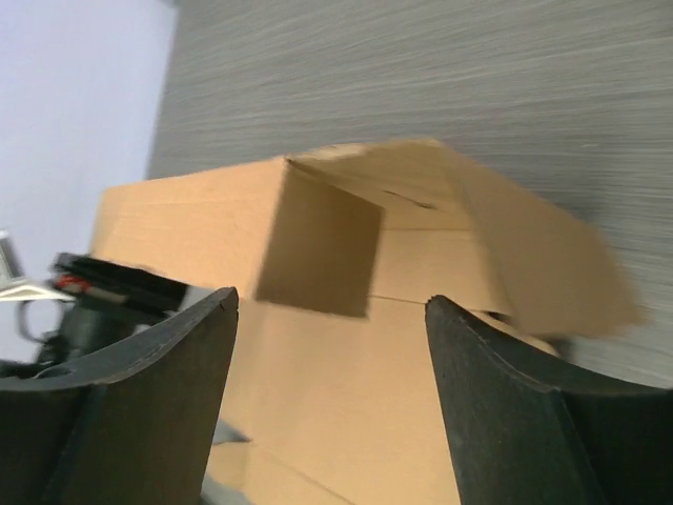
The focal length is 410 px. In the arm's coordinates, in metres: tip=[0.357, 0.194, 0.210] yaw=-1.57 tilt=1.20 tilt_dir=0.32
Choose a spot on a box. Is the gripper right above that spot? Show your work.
Box: pixel (334, 239)
Going straight down, the gripper lands at: (502, 322)
Offset right in the image ≈ -0.018 m
Offset up in the image ≈ 0.031 m
Image right, in the arm's axes = (cos(yaw), sin(yaw)) = (cos(-1.57), sin(-1.57)) = (0.001, -1.000)
Image up, in the arm's axes = (-sin(yaw), cos(yaw)) = (1.000, 0.001)
Move = offset right * image right + offset up * image up = -0.018 * (0.001, -1.000) + 0.031 * (1.000, 0.001) = (0.031, 0.018) m
New position = tip + move = (0.357, 0.194) + (0.031, 0.018) = (0.388, 0.212) m
Length of the move = sqrt(0.031^2 + 0.018^2) = 0.036 m
Lined up (within 0.02 m)? 0.036 >= 0.02, so no
